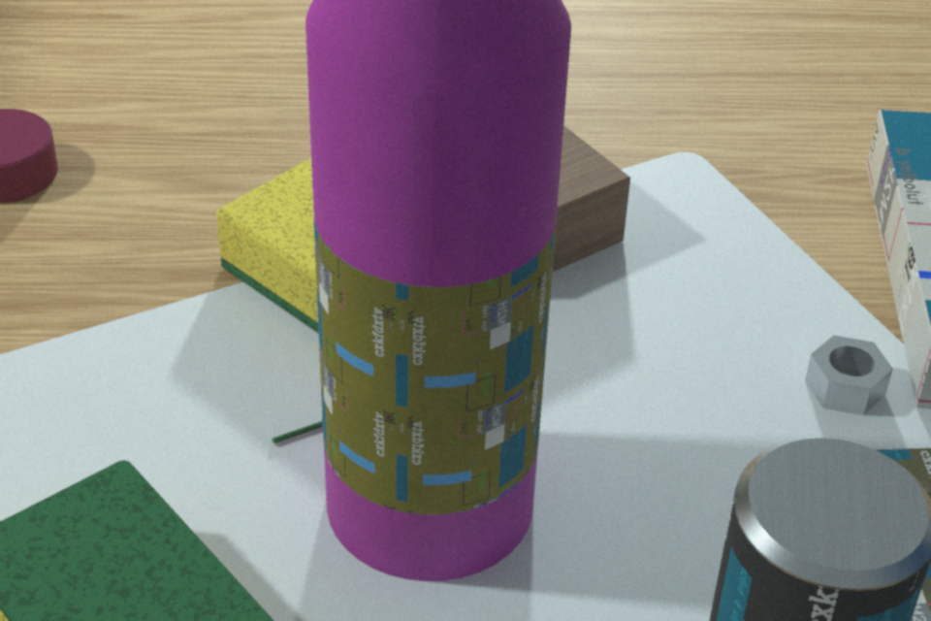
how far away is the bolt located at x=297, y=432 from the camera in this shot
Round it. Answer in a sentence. The scene depth at the bolt located at x=297, y=432 is 71 centimetres.
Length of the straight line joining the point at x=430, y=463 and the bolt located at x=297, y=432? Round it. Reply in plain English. Straight-line distance, the point at x=430, y=463 to the bolt located at x=297, y=432: 12 centimetres.
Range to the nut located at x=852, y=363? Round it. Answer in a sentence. Measured from the camera, the nut located at x=852, y=363 is 75 centimetres away.
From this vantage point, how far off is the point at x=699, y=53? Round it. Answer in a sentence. The picture puts the point at x=699, y=53 at a depth of 96 centimetres.
